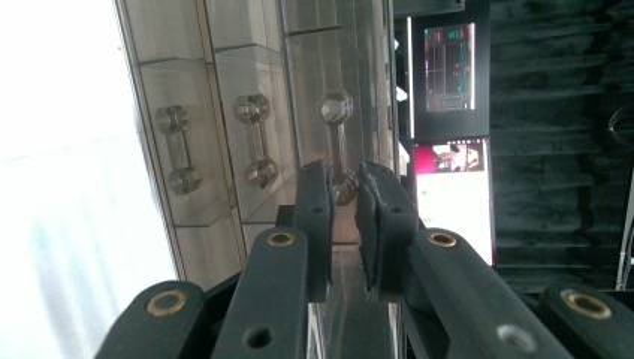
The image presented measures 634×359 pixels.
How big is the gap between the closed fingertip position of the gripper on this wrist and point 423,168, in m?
1.608

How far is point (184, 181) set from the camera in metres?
0.131

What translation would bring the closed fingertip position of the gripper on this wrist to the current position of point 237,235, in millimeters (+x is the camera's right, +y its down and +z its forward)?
(-41, 17, 21)

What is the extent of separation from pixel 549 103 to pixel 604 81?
0.286 meters

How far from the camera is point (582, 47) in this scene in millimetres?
1716

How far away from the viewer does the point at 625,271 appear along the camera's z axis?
1.842 m

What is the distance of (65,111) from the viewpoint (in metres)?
0.107

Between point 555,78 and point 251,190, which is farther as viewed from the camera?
point 555,78

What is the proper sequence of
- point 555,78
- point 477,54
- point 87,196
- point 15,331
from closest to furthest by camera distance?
point 15,331, point 87,196, point 477,54, point 555,78

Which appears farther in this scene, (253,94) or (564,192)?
(564,192)

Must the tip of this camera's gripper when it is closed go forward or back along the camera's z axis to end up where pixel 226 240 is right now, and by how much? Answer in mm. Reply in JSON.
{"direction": "forward", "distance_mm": 23}

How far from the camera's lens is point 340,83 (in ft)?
0.328

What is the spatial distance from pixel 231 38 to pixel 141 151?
0.065m

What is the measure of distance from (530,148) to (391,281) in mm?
2134

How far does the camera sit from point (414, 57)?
1.548 m

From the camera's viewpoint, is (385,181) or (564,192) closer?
(385,181)

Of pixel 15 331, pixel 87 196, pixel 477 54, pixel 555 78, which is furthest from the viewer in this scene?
pixel 555 78

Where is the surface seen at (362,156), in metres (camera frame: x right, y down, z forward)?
(0.015, -0.008, 0.108)

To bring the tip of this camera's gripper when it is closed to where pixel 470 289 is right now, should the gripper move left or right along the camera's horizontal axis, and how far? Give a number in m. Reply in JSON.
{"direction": "right", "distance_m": 0.019}

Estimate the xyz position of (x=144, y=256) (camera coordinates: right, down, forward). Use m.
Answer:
(-0.073, 0.033, 0.138)

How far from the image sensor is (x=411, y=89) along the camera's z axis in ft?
5.158

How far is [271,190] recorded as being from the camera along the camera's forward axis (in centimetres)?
11.9

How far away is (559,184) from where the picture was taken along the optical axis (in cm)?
185.6

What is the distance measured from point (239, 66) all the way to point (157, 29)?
0.043 m

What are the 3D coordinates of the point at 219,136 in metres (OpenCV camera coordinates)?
(-0.039, -0.017, 0.131)

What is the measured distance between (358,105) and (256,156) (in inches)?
1.58

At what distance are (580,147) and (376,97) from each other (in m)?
2.253
